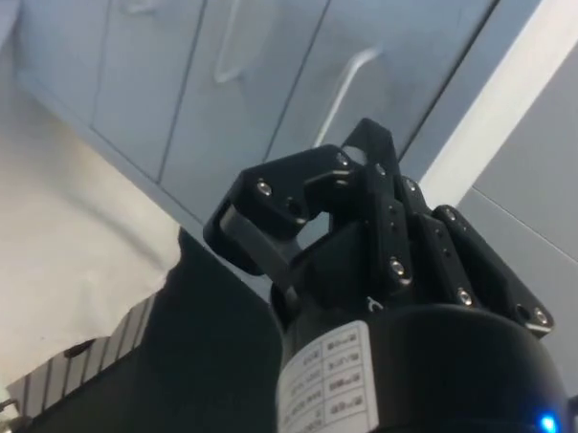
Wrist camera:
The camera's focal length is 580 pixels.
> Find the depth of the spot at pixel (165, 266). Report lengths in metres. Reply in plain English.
Roughly 0.981 m from the viewpoint.
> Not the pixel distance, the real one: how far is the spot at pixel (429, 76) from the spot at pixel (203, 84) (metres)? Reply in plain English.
About 0.156 m apart.
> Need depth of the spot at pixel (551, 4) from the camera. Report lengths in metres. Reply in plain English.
0.266 m from the camera.
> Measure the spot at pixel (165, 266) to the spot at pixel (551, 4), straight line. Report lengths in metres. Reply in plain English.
roughly 0.806 m
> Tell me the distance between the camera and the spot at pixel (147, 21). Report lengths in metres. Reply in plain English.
The depth is 0.390 m.
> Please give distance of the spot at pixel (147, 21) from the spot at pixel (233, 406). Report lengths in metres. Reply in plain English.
Roughly 0.877 m.
